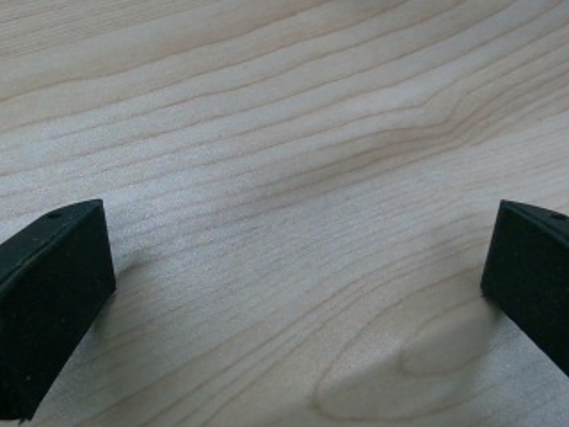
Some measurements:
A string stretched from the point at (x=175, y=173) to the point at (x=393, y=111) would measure 6.8cm.
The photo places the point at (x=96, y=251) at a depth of 7.7cm.
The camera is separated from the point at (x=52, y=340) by 6.3cm.
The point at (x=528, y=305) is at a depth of 7.4cm.
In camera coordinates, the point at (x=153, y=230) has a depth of 9.9cm.
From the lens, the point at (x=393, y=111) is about 11.9cm away.
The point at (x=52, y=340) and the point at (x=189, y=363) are 3.2cm apart.
